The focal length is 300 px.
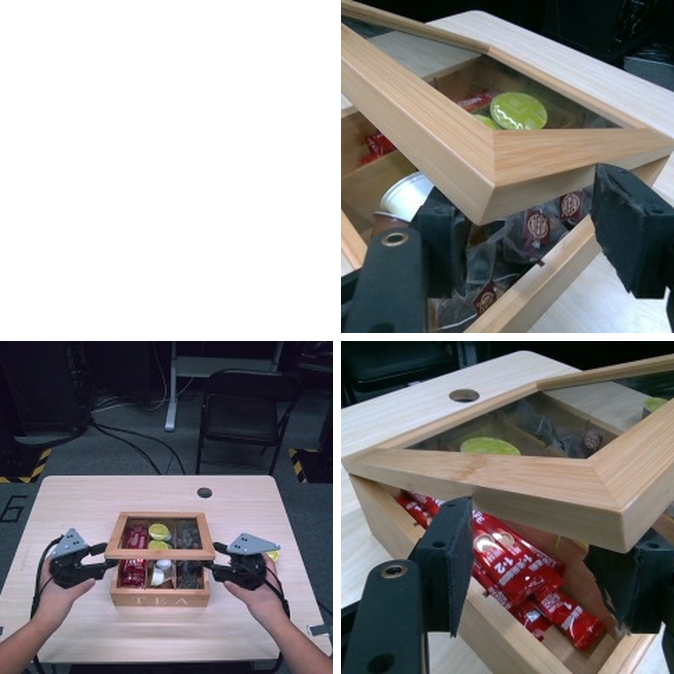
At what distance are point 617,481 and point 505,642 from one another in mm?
111

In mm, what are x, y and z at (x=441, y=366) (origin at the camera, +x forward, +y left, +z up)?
(1143, 251, 537)

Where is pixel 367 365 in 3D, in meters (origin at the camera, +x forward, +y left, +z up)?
(1.056, 0.492, 0.502)

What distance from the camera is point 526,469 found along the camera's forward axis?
0.355 feet

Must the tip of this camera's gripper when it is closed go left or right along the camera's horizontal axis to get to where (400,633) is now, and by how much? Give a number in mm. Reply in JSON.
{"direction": "left", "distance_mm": 28}

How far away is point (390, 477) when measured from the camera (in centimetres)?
19.2

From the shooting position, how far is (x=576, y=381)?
1.065ft

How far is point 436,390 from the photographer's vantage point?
1.643ft

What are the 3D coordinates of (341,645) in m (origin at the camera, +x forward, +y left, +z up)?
(0.063, 0.035, -0.029)

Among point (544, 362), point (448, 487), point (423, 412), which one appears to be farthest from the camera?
point (544, 362)

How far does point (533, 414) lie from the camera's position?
1.072 ft

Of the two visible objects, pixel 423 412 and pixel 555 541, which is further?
pixel 423 412

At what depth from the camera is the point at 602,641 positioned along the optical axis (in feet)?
0.72

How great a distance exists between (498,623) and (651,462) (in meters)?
0.11

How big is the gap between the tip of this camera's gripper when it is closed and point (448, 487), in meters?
0.04

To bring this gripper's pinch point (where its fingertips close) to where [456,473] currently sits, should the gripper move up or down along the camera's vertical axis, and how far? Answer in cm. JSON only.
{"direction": "up", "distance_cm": 2.3}

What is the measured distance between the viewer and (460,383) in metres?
0.53

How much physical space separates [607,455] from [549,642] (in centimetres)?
16.6

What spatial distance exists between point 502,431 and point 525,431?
0.02 meters

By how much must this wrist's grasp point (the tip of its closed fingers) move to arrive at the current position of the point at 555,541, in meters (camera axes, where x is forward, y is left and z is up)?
(0.101, -0.024, -0.017)

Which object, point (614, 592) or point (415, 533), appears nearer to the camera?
point (614, 592)

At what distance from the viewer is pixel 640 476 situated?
82 millimetres

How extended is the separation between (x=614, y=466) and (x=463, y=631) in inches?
6.67

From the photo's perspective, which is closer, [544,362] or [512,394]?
[512,394]

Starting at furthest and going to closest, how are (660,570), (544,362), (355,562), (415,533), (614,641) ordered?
(544,362) > (355,562) > (614,641) > (415,533) > (660,570)

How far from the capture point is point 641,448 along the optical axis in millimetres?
96

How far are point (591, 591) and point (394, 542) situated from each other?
152mm
